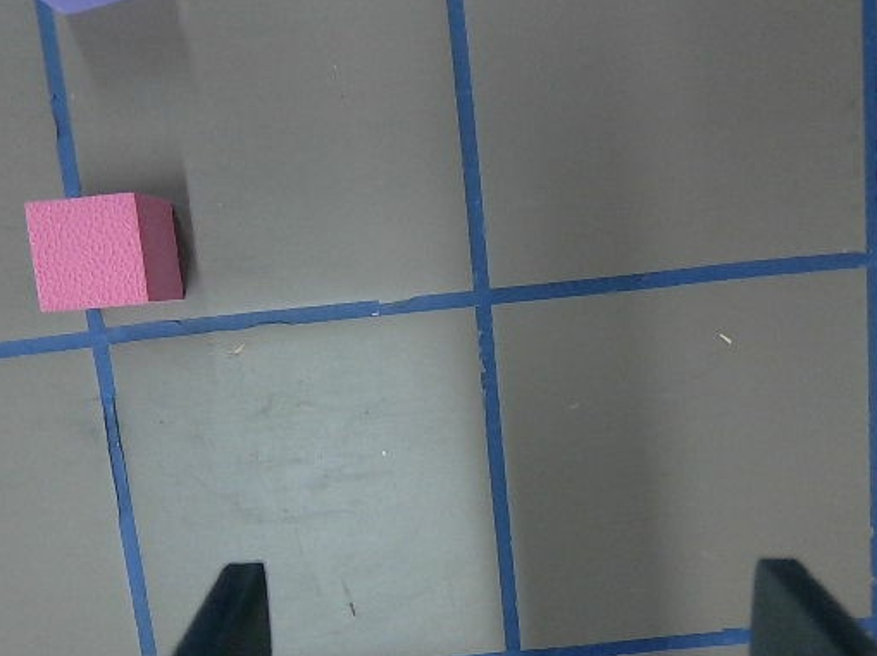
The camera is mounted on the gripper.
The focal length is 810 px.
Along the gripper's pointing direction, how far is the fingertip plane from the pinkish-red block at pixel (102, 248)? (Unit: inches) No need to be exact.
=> Close to 11 inches.
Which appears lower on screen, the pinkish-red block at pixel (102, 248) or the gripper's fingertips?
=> In the image, the gripper's fingertips appear lower than the pinkish-red block at pixel (102, 248).
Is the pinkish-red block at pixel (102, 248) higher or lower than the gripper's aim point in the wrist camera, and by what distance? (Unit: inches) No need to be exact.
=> Offset is 2 inches up.
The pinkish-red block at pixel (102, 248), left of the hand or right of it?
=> Left.
